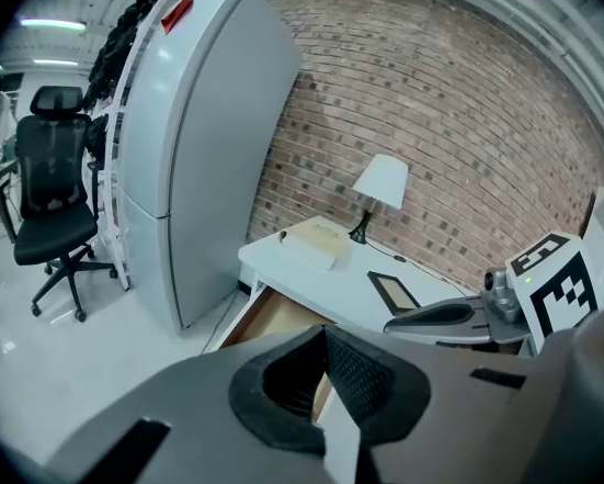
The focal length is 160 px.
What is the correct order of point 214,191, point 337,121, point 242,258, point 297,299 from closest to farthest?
point 242,258
point 297,299
point 214,191
point 337,121

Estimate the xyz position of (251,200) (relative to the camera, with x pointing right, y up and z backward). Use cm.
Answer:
(-28.4, 23.3, -90.6)

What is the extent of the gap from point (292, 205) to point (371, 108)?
652mm

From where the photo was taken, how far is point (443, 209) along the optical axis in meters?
0.64

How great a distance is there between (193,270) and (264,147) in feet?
2.25

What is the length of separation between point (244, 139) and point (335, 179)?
462 millimetres

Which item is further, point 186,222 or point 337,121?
point 337,121

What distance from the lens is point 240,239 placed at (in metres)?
0.99

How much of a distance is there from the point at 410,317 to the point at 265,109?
0.88 m

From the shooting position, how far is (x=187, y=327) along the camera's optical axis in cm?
80.5

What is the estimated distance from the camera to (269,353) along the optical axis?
67mm

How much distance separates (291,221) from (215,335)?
0.80 metres

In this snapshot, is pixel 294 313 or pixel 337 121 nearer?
pixel 294 313

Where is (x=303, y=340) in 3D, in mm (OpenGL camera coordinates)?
(0, -52, -80)

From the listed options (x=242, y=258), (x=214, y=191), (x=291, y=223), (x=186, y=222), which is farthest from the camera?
(x=291, y=223)

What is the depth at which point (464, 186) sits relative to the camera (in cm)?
56.4

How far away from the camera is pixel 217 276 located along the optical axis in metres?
0.91

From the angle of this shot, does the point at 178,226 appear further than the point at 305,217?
No

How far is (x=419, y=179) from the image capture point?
2.126 ft

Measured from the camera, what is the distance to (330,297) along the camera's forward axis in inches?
12.41

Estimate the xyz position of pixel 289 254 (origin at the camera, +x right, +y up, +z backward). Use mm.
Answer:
(-30, -30, -410)

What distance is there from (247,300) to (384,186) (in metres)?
1.12

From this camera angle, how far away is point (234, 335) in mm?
386
